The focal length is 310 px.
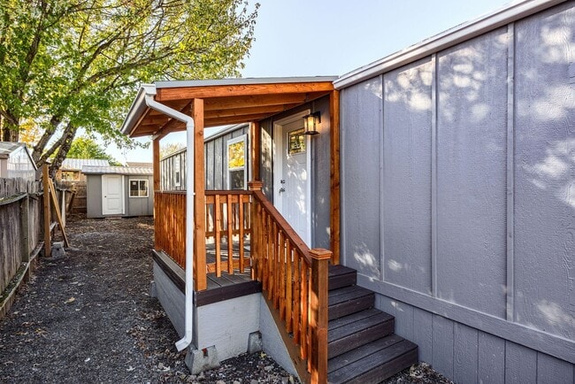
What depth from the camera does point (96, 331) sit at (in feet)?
11.2

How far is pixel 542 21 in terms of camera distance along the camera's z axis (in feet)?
6.95

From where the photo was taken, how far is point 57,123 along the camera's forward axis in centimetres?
869

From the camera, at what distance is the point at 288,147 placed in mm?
4570

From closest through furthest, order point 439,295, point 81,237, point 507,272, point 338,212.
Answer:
point 507,272 < point 439,295 < point 338,212 < point 81,237

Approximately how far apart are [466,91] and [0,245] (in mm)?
5204

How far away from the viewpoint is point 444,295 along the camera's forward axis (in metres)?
2.67

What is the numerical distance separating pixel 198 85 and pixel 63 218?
9454 mm

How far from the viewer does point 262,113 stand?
4477 mm

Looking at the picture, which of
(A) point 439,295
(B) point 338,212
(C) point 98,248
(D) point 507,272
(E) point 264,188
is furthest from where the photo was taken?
(C) point 98,248

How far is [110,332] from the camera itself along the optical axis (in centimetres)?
341

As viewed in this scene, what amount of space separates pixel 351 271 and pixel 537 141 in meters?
2.07

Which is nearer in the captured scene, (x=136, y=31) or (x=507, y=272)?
(x=507, y=272)

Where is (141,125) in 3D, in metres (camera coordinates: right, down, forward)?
(-1.89, -0.86, 3.95)

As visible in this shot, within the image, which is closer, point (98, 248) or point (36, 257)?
point (36, 257)

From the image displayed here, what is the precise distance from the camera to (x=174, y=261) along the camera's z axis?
3.91 meters

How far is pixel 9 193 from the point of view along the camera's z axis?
13.7 ft

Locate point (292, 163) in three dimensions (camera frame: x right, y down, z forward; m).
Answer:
(0.07, -0.42, 4.47)

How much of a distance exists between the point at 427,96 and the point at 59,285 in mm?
5848

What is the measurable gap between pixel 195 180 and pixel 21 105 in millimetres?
7144

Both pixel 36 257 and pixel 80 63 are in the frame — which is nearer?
pixel 36 257

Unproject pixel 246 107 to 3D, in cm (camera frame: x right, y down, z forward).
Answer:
(-51, -105, 379)

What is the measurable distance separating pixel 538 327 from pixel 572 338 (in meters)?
0.18
